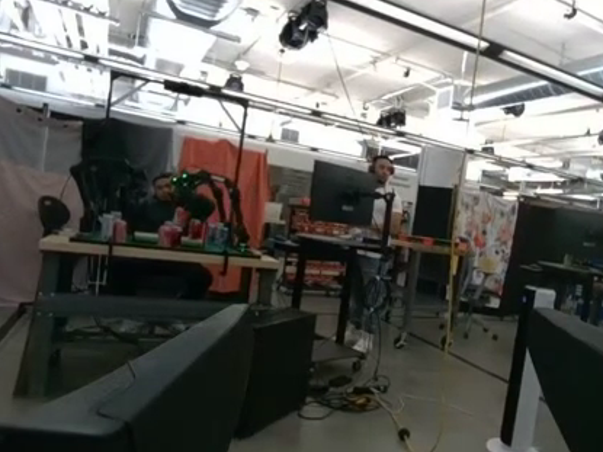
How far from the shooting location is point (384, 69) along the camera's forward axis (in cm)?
507.0

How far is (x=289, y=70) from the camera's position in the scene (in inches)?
209.93

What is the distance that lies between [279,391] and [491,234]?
114.32 inches

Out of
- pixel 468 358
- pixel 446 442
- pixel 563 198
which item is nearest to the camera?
pixel 446 442

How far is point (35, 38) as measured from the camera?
180.26 inches

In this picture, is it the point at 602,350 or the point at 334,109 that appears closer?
the point at 602,350

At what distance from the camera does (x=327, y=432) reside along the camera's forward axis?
2279mm

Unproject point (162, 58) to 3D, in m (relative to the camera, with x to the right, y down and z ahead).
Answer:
(-1.418, -1.718, 5.075)

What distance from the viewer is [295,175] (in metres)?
5.194

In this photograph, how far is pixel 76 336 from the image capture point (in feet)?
8.559

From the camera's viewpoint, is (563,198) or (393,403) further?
(563,198)

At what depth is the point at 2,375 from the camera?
2.655 meters

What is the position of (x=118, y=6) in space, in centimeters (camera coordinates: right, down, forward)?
(-157.0, -190.0, 431.3)

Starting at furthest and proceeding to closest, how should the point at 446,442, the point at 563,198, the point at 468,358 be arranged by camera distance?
the point at 563,198
the point at 468,358
the point at 446,442

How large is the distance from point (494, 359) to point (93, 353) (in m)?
2.899

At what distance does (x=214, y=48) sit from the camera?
5032mm

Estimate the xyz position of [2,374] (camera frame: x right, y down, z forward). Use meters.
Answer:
(-1.611, 0.807, 2.677)

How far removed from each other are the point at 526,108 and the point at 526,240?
1643mm

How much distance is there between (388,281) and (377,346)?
21.20 inches

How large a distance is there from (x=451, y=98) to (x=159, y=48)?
3099mm

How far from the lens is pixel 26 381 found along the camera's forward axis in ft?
8.268

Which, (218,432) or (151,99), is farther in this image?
(151,99)

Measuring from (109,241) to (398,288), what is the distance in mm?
2821
